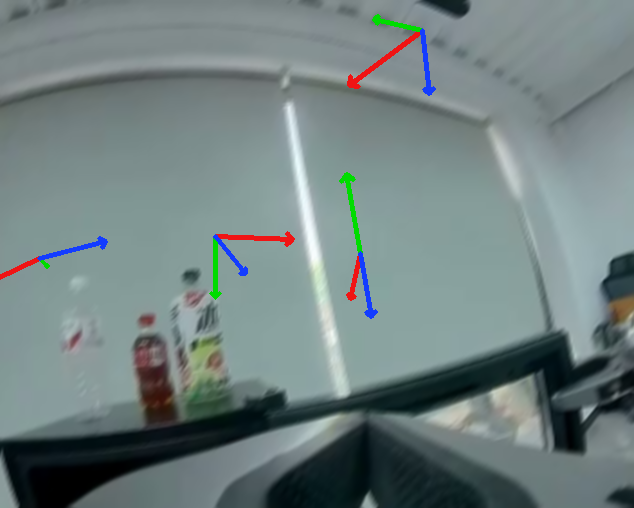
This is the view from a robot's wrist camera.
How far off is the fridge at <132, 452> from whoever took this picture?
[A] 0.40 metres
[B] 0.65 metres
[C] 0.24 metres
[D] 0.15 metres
C
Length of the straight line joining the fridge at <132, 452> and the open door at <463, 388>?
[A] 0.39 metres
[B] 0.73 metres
A
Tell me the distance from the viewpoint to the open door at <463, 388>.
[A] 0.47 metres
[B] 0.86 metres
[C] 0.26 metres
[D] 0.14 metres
C
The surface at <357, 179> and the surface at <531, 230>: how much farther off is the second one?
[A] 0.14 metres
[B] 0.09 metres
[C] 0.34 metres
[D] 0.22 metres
C
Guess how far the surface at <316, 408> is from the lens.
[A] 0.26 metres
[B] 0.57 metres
A
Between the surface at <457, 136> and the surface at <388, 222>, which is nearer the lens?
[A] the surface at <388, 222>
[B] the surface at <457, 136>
A
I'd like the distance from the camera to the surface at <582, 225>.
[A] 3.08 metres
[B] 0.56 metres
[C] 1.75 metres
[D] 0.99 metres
C
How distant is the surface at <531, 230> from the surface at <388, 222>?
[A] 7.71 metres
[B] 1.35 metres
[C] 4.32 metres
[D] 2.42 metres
B
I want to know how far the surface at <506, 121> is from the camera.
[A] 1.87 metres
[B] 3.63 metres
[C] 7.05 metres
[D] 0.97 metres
A
